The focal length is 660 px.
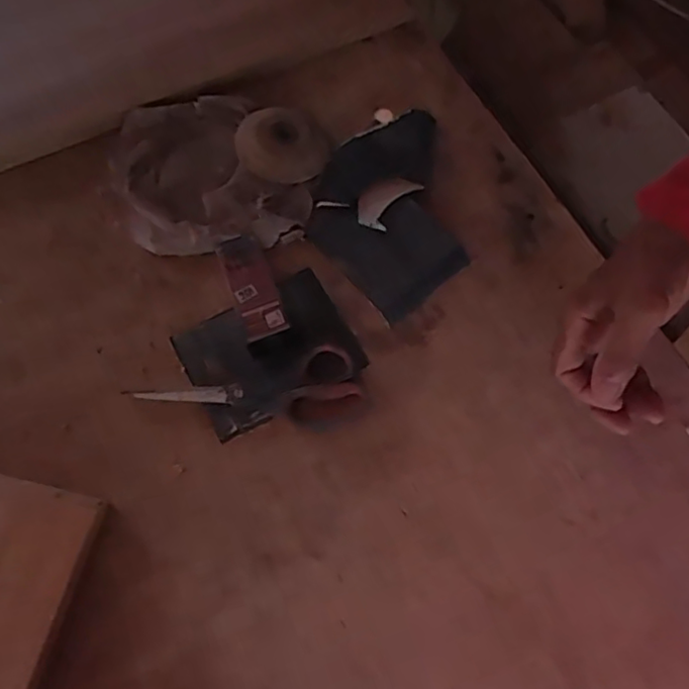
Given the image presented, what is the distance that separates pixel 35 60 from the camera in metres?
0.588

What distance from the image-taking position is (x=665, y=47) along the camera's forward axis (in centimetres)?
174.7

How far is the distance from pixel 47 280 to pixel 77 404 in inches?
5.33

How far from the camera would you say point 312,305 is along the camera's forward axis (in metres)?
0.582

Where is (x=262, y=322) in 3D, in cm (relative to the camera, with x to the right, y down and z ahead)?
(-6.9, -1.8, 54.7)

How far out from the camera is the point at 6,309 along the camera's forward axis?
59.8 centimetres

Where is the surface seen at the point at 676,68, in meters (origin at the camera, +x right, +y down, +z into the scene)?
(0.884, -0.736, 1.750)

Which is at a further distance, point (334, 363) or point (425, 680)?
point (334, 363)

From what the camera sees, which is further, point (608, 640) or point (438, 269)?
point (438, 269)

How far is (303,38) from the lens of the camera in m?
0.762

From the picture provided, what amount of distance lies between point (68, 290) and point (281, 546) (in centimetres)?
30.5

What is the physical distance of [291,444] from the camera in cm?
53.7

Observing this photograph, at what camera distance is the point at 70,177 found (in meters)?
0.628

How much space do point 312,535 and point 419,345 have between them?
18.4 cm

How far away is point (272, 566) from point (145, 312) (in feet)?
0.804

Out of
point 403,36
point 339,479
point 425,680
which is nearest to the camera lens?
point 425,680

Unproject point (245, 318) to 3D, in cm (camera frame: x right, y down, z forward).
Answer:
(-8.2, -2.1, 54.8)

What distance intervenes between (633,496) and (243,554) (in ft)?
1.019

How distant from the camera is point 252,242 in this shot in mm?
595

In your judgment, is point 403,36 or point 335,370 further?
point 403,36

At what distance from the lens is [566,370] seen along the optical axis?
0.482 meters

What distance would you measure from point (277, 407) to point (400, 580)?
0.547ft

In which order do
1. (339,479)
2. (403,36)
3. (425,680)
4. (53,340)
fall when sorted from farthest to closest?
(403,36)
(53,340)
(339,479)
(425,680)
